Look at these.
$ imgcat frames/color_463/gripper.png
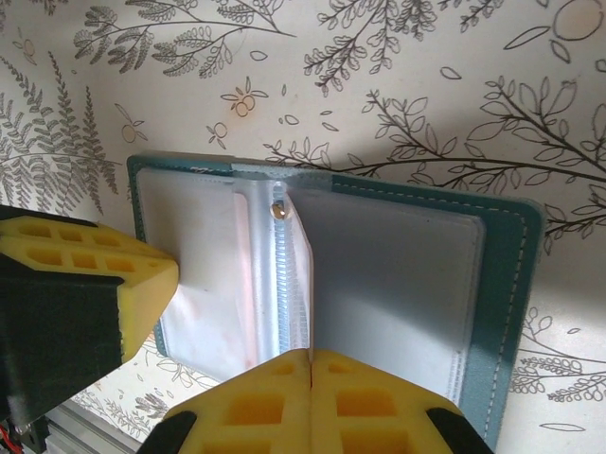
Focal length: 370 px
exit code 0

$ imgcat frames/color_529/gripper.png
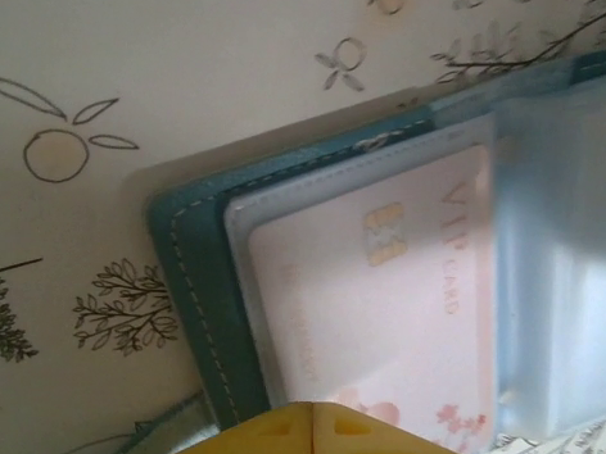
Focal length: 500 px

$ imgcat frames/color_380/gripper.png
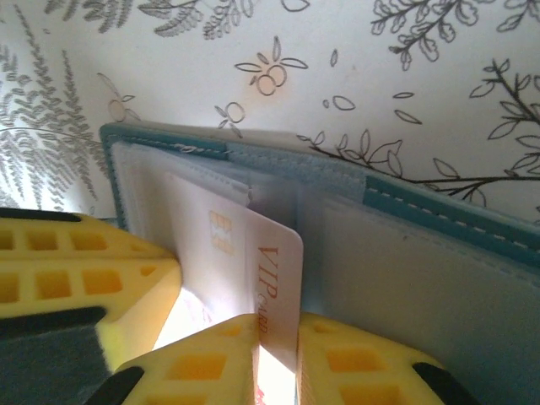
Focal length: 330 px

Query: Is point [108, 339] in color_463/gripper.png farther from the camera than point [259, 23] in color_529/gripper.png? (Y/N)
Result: Y
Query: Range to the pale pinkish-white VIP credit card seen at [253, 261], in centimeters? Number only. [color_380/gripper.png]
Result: 8.7
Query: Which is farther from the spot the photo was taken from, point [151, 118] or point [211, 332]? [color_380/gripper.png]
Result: point [151, 118]
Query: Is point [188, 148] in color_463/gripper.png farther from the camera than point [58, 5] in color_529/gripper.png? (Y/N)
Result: Y
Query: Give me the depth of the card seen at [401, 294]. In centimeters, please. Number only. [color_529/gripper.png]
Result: 10.1
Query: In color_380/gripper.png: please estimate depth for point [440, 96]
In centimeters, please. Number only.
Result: 6.3
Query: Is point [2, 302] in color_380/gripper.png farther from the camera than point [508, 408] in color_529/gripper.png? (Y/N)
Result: N
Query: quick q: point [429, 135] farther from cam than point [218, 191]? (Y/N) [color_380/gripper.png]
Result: N
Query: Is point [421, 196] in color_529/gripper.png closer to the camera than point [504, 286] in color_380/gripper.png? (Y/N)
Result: N
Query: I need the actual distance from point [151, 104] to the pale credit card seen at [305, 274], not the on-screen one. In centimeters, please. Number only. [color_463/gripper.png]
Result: 9.4
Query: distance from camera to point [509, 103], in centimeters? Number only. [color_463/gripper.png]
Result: 9.2
